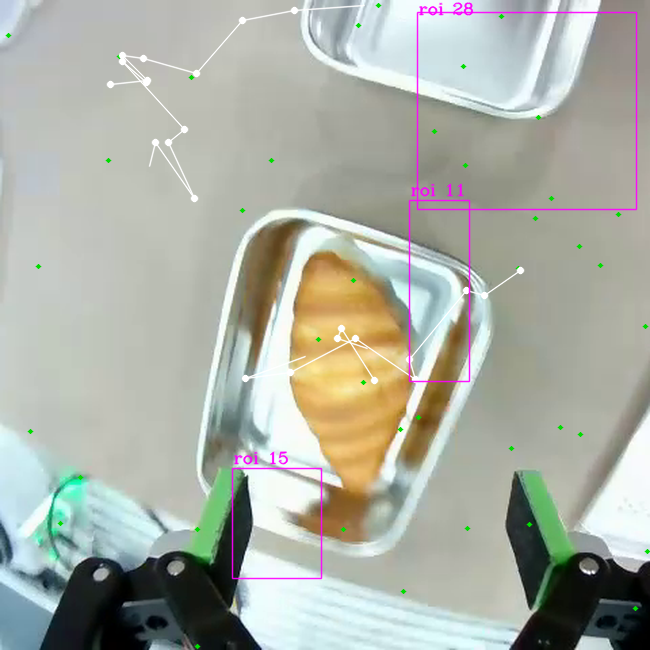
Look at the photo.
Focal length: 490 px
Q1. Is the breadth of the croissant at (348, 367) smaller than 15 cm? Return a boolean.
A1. true

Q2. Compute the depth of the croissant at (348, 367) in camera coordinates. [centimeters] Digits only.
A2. 25.5

